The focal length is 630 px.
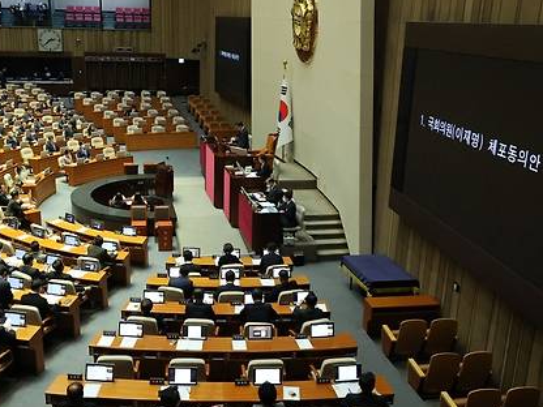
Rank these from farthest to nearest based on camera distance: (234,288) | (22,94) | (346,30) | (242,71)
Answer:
(22,94) > (242,71) > (346,30) > (234,288)

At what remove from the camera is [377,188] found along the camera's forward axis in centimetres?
1279

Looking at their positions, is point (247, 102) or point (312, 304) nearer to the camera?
point (312, 304)

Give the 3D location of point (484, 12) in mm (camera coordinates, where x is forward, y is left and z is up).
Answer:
(8988, -2974, 2670)

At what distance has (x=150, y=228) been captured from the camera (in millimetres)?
15228

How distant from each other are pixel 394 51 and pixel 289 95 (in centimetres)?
624

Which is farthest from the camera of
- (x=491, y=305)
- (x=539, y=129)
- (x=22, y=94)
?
(x=22, y=94)

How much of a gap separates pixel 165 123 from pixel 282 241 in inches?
563

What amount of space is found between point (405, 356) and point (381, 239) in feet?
12.0

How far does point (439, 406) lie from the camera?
8.21 meters

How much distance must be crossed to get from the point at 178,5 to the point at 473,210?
29731 mm

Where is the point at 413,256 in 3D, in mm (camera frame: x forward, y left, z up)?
(11314, -2505, -938)

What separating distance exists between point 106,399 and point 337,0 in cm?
999

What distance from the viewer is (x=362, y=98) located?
41.0 ft

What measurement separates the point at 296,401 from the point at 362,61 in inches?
295

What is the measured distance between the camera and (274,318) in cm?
934

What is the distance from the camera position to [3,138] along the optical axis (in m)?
21.2

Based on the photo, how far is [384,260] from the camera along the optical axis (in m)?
11.8

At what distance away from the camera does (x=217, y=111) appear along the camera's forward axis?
3006cm

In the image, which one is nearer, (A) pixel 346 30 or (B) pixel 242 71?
(A) pixel 346 30

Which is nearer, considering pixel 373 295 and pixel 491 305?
pixel 491 305

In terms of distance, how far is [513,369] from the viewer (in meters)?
8.24

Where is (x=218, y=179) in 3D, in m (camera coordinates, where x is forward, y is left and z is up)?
(17.25, 1.45, 0.66)
